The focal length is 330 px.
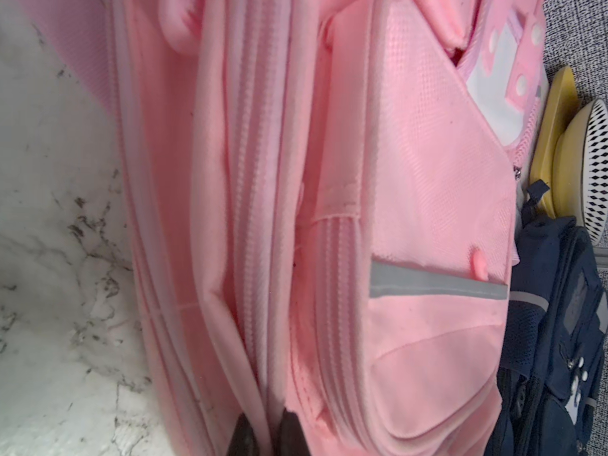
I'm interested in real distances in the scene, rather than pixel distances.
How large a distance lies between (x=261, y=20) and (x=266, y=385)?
80mm

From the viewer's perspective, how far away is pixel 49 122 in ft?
0.344

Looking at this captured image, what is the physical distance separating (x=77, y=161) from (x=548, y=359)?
497 millimetres

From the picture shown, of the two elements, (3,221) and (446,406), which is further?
(446,406)

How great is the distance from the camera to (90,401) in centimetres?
11.6

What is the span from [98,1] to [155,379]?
130 millimetres

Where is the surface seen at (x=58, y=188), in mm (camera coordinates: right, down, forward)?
(-87, -13, 107)

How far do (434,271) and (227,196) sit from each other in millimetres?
121

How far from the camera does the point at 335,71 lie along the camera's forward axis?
0.351 ft

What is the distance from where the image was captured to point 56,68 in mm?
106

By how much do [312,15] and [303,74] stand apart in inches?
0.50

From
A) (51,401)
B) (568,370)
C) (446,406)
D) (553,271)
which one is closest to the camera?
(51,401)

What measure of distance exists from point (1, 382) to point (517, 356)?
0.439m

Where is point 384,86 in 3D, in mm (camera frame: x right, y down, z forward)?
(25, -43, 114)

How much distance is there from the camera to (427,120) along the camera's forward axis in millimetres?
144

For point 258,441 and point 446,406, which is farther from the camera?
point 446,406

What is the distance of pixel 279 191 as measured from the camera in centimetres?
8.0

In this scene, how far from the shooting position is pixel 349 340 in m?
0.113

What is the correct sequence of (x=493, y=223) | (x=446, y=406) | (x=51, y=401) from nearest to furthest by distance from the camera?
(x=51, y=401)
(x=446, y=406)
(x=493, y=223)

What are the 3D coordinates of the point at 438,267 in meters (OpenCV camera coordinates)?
(0.063, 0.018, 0.172)

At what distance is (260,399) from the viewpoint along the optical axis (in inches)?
3.08

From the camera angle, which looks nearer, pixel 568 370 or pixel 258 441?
pixel 258 441

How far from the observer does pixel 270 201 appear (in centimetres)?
7.9
